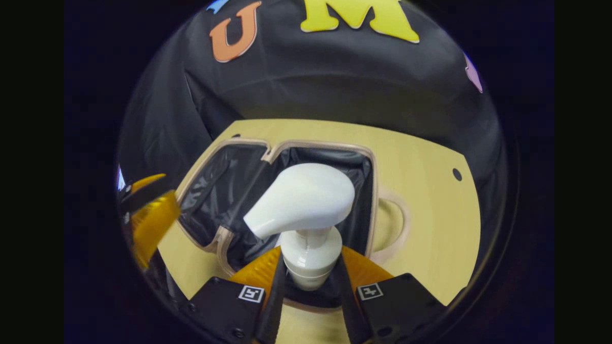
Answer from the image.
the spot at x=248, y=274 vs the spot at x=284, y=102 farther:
The spot at x=284, y=102.
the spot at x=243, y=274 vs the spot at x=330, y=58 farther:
The spot at x=330, y=58.
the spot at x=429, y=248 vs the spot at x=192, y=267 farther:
The spot at x=192, y=267.
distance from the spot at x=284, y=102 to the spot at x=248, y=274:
21.9 inches.
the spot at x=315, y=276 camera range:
4.1 inches.
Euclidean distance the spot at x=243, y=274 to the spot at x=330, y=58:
20.6 inches.
